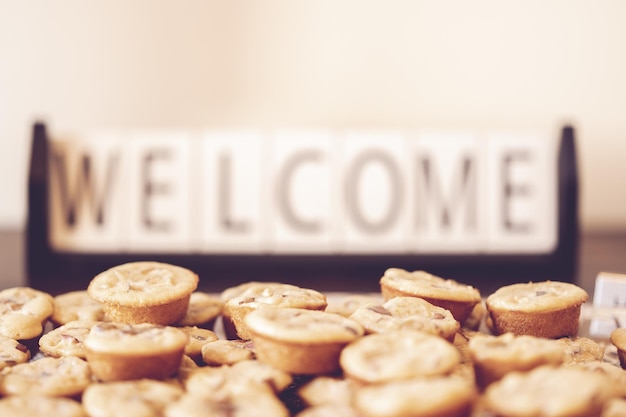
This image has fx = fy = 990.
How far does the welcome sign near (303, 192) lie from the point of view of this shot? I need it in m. 0.742 m
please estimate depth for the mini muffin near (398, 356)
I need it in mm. 388 mm
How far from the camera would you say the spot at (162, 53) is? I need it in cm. 84.8 cm
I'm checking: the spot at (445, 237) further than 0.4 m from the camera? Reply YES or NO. YES
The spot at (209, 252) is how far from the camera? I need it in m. 0.744 m
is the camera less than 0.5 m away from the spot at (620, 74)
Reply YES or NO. NO
